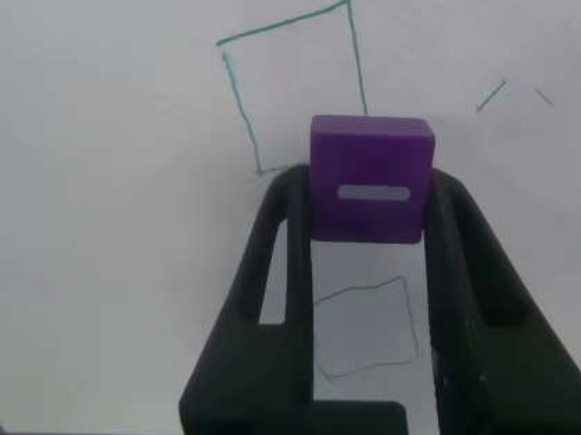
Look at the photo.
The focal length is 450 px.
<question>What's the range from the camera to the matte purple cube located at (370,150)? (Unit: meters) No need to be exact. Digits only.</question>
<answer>0.11</answer>
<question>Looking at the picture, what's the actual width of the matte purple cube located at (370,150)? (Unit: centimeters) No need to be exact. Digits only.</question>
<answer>3</answer>
